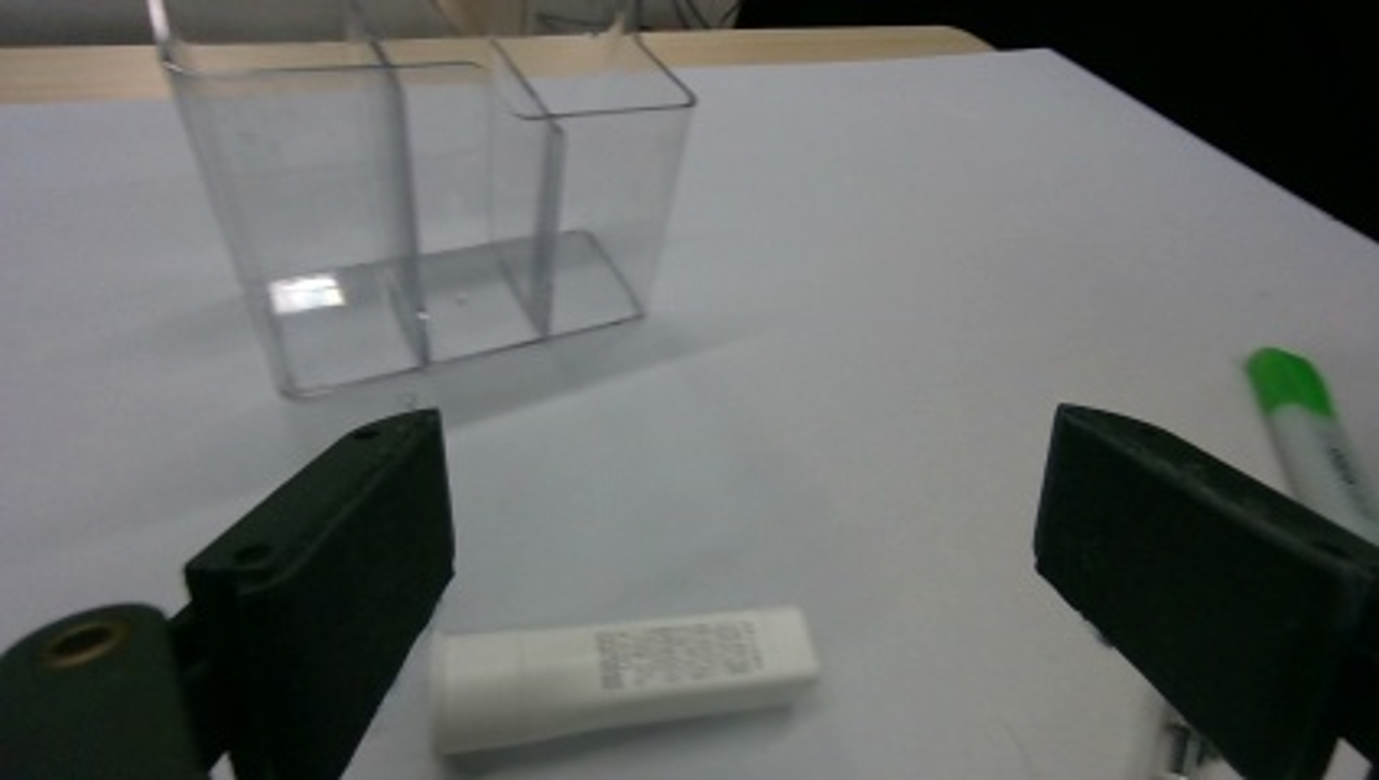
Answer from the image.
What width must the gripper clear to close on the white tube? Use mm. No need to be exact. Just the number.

22

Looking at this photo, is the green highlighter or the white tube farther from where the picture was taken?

green highlighter

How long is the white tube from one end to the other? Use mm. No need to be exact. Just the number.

87

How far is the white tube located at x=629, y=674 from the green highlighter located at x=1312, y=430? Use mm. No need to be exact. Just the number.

297

